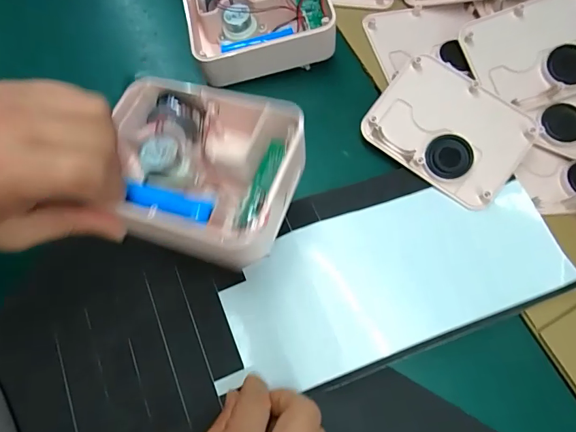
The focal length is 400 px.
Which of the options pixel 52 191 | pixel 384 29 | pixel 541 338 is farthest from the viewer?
pixel 384 29

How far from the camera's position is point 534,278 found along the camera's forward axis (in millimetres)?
309

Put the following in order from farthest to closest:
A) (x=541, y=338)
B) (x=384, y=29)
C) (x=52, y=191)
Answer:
(x=384, y=29) → (x=541, y=338) → (x=52, y=191)

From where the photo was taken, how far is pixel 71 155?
199mm

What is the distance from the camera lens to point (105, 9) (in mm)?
547

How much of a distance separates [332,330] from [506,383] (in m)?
0.152

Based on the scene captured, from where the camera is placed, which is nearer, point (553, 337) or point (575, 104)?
point (553, 337)

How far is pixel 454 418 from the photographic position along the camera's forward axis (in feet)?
0.958

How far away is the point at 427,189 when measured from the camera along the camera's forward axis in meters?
0.341

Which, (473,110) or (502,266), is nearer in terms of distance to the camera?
(502,266)

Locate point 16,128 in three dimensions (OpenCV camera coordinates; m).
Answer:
(-0.131, -0.042, 0.194)

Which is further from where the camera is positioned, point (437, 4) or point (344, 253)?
point (437, 4)

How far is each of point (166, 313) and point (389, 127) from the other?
240 mm

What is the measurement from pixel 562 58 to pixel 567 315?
230mm

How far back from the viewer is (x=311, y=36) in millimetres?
343

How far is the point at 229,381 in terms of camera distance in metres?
0.294

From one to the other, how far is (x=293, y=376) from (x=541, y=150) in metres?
0.289

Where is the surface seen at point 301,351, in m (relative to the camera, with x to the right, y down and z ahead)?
(0.010, 0.102, 0.303)

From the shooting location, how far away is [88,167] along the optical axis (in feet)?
0.659

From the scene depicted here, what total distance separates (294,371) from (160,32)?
483 millimetres

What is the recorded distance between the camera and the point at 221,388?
292mm

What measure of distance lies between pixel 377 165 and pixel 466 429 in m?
0.213

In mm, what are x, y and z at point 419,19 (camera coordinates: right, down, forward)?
(135, -202, 413)
